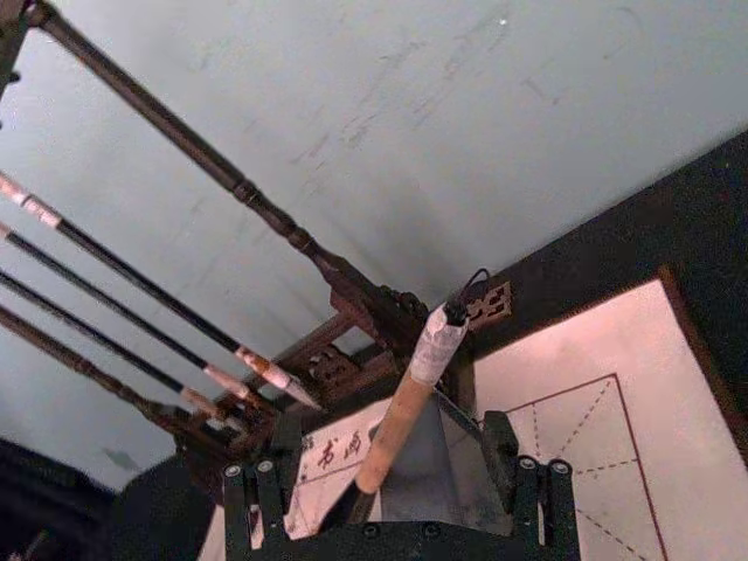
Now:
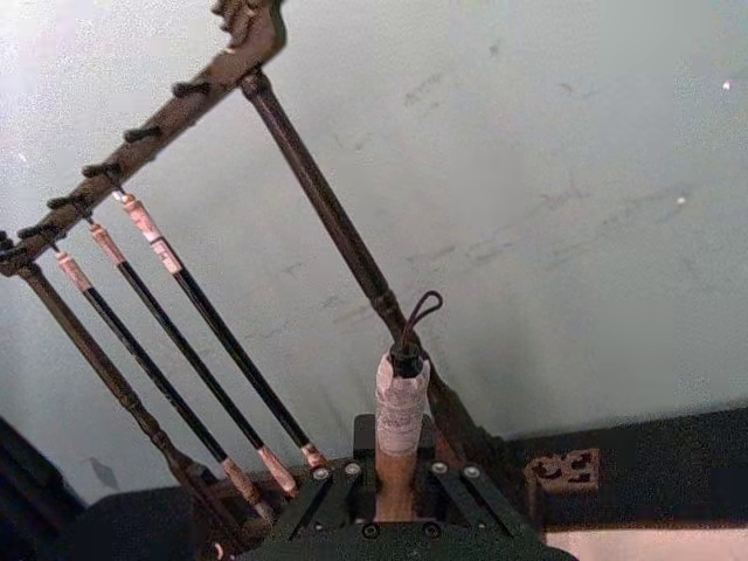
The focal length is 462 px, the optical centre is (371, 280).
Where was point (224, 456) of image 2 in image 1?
[181, 386]
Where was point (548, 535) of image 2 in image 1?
[476, 365]
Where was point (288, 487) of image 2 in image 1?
[243, 394]
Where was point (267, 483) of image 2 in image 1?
[228, 399]
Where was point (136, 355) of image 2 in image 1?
[63, 318]
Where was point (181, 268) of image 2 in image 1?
[61, 218]
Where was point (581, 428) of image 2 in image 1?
[498, 271]
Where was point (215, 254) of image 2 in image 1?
[124, 215]
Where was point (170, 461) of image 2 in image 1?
[142, 410]
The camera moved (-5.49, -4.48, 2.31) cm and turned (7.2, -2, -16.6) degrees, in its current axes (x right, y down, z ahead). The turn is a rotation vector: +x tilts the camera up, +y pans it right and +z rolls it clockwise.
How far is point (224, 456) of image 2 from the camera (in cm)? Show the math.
Match in image 1: (181, 386)
Lens distortion: small
Without the rotation = (181, 386) rotated by (-7.2, 2, 16.6) degrees = (163, 388)
Shift in y = 388 - 456 = -68 px
Pixels from centre = 388 - 280 = 108 px
Depth = (focal length * move down - pixels from centre * move ahead) / shift = (462 * (-4.48) - 108 * 2.31) / (-68) = (-2069.76 - 249.48) / (-68) = -2319.24 / (-68) = 34.1 cm
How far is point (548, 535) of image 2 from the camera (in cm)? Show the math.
Match in image 1: (476, 365)
Lens distortion: small
Without the rotation = (476, 365) rotated by (-7.2, 2, 16.6) degrees = (458, 457)
Shift in x = 458 - 548 = -90 px
Pixels from centre = 458 - 371 = 87 px
Depth = (focal length * move right - pixels from centre * move ahead) / shift = (462 * (-5.49) - 87 * 2.31) / (-90) = (-2536.38 - 200.97) / (-90) = -2737.35 / (-90) = 30.4 cm
